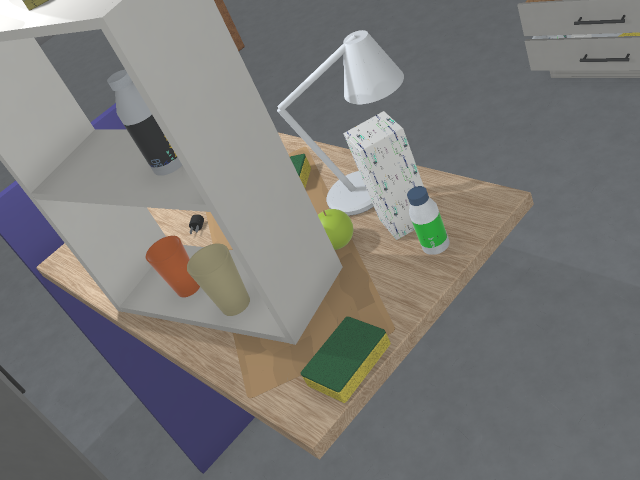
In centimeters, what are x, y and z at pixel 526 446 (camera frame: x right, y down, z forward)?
(48.2, 48.2, 177.7)

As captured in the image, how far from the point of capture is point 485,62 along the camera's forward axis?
121.51 inches

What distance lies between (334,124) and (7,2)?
2209mm

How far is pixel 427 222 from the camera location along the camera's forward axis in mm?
1135

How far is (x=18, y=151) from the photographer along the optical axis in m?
1.17

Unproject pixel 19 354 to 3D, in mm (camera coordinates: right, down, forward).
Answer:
(-1096, 417, 2774)

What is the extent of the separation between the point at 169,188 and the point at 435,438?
1122mm

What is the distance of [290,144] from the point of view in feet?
5.17

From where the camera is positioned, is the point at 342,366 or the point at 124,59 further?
the point at 342,366

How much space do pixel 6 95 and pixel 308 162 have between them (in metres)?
0.56

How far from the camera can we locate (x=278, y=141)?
1.07m

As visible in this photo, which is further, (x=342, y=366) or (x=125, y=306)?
(x=125, y=306)

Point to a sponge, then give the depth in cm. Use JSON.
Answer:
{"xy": [345, 358], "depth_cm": 104.3}

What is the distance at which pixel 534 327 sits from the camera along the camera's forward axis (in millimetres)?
2021

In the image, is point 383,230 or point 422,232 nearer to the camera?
point 422,232

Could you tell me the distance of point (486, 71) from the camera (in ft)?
9.95

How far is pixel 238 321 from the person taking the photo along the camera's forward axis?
1.21 meters

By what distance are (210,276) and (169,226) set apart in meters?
0.39
